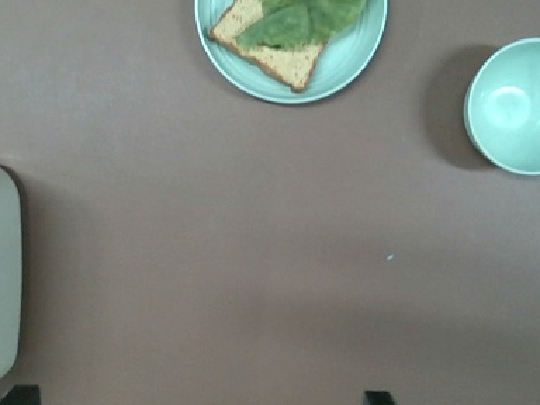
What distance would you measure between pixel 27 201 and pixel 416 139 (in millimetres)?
436

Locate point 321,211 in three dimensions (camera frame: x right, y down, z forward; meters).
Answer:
(0.056, 0.010, 0.610)

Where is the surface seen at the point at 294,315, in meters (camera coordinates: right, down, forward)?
(0.027, 0.128, 0.617)

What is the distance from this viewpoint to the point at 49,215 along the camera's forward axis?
0.59 metres

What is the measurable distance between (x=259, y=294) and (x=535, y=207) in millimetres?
322

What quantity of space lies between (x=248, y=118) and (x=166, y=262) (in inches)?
7.21

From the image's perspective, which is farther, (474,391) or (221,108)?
(474,391)

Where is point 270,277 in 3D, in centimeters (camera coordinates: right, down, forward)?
(0.0, 8.5, 61.2)

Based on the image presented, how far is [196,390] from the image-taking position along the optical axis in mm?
617

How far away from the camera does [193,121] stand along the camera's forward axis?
59.5 centimetres

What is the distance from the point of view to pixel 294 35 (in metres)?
0.56

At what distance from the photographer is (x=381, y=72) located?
602 mm

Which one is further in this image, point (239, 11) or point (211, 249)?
point (211, 249)

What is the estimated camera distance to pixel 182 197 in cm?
60.0

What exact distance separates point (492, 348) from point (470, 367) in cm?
3.4

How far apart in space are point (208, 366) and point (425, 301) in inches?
10.08

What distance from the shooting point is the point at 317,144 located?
23.78 inches

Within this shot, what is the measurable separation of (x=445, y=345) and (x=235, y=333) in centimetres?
23.9

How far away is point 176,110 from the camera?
593 millimetres

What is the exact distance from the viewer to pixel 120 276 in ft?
1.98
